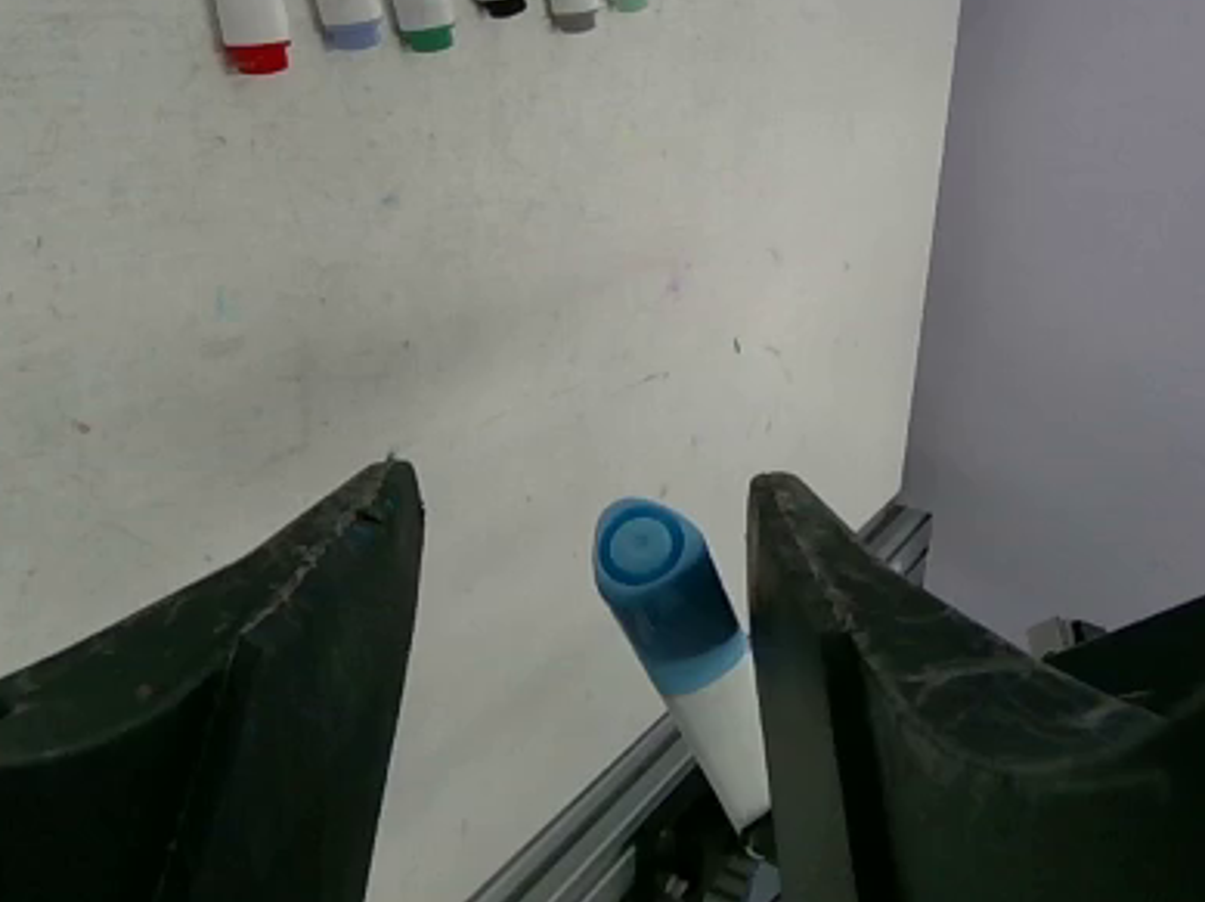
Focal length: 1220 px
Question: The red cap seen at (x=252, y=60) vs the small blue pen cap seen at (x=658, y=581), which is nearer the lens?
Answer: the small blue pen cap

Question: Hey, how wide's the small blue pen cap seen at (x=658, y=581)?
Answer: around 1.2 cm

